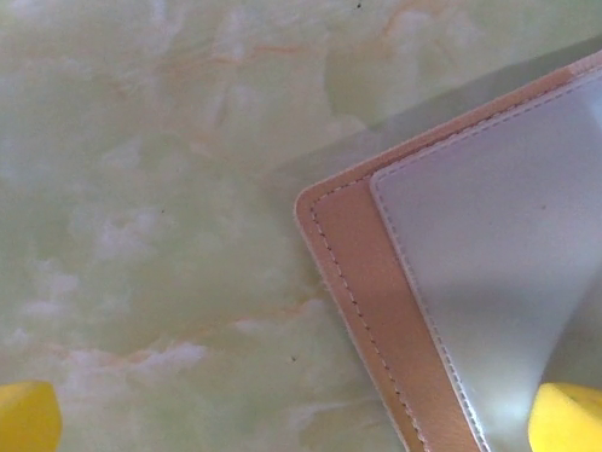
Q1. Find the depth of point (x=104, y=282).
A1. approximately 11.2 centimeters

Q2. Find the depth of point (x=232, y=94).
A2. approximately 11.0 centimeters

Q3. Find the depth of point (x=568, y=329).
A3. approximately 9.8 centimeters

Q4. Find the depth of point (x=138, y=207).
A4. approximately 11.1 centimeters

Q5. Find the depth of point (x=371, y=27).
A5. approximately 10.7 centimeters

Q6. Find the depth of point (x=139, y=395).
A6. approximately 10.9 centimeters

